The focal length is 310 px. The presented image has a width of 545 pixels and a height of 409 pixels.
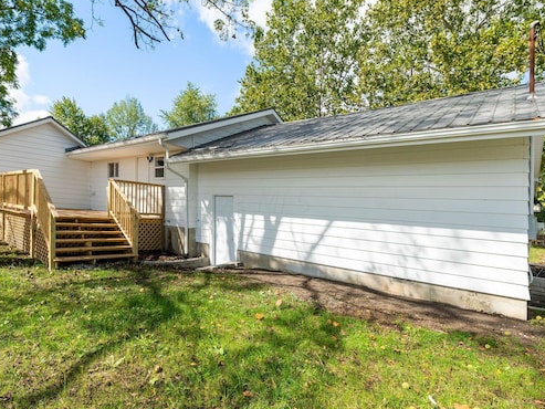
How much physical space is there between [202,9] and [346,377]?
845 centimetres

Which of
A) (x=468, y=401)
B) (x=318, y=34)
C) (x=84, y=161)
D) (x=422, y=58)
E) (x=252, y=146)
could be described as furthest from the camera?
(x=318, y=34)

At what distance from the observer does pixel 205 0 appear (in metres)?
7.46

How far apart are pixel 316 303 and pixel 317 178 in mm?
2841

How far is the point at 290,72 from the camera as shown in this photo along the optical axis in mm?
23083

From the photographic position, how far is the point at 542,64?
15011 mm

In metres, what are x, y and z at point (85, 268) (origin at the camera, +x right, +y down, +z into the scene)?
(-4.15, 1.41, 6.51)

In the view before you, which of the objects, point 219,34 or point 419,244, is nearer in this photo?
point 419,244

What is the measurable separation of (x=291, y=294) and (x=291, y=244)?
2.04 meters

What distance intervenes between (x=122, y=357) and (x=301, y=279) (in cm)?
413

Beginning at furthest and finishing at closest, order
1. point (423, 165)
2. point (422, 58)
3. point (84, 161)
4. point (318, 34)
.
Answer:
point (318, 34)
point (422, 58)
point (84, 161)
point (423, 165)

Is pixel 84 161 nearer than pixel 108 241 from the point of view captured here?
No

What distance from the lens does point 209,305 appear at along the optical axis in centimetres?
463

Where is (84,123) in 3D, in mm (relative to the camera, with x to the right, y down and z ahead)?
(-19871, -8579, 30849)

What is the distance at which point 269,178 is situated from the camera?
301 inches

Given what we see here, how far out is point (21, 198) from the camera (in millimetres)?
7636

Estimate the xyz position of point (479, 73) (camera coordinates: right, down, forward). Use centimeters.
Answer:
(962, -619, 1579)

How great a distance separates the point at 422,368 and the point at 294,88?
2186cm

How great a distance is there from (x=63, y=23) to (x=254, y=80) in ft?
51.2

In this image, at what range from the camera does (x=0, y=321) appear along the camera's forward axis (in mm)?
3604

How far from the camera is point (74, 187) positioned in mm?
12737

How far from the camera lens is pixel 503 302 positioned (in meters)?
5.08

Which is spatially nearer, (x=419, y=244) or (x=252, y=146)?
(x=419, y=244)
